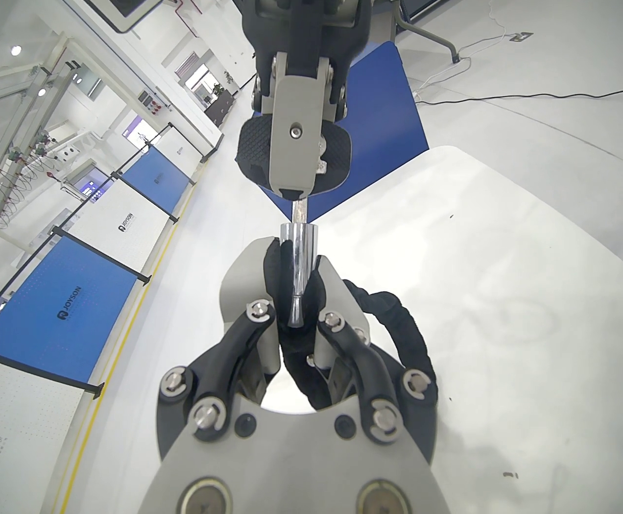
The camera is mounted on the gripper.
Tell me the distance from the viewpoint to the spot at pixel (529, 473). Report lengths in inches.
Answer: 7.2
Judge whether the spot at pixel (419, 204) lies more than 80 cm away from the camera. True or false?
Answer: false
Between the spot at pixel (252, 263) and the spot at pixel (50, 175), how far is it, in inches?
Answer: 247.6
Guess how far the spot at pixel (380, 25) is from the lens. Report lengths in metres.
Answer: 1.746
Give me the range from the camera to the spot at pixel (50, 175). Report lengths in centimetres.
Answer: 379.8
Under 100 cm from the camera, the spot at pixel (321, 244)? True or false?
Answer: true
